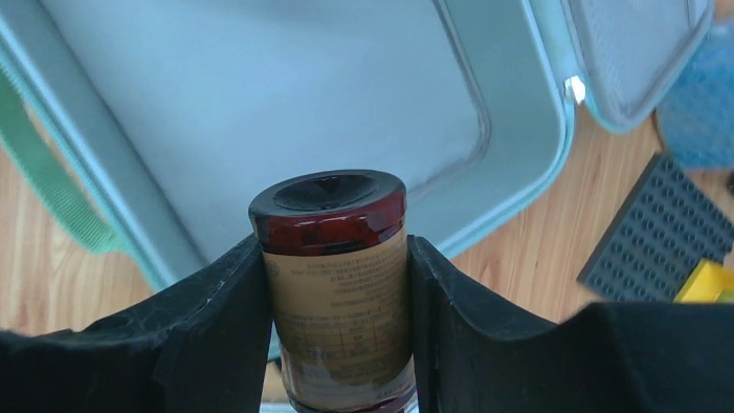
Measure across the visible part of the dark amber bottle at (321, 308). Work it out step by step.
True size: about 3.7 cm
Endpoints: (273, 311), (409, 304)
Apparent size = sqrt((409 - 273)^2 + (311 - 304)^2) = 136 px
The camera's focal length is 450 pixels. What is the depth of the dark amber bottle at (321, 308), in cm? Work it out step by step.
Distance = focal length * true size / apparent size = 450 * 3.7 / 136 = 12.2 cm
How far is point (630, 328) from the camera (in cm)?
3.3
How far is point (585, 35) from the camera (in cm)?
23.6
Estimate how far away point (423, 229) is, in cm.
27.2
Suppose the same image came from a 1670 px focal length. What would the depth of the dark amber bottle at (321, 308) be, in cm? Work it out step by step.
Distance = focal length * true size / apparent size = 1670 * 3.7 / 136 = 45.4 cm
